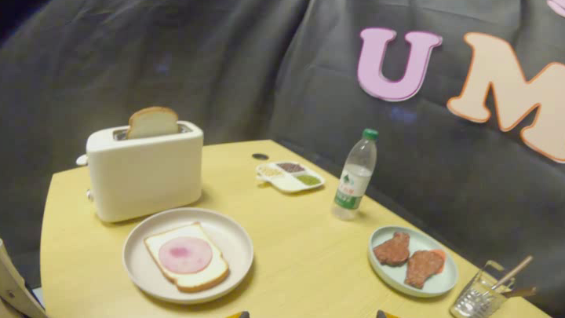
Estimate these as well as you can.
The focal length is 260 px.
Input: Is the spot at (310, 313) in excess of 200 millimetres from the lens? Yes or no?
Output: Yes
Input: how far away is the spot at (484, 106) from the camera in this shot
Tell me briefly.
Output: The depth is 510 millimetres.
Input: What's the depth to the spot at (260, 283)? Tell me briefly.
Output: It's about 341 millimetres away.
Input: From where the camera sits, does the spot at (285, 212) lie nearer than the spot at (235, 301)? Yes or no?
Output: No
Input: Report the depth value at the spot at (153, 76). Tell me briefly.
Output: It's 844 millimetres away.
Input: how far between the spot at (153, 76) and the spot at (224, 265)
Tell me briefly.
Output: I get 852 millimetres.
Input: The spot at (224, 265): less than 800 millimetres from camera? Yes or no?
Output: Yes
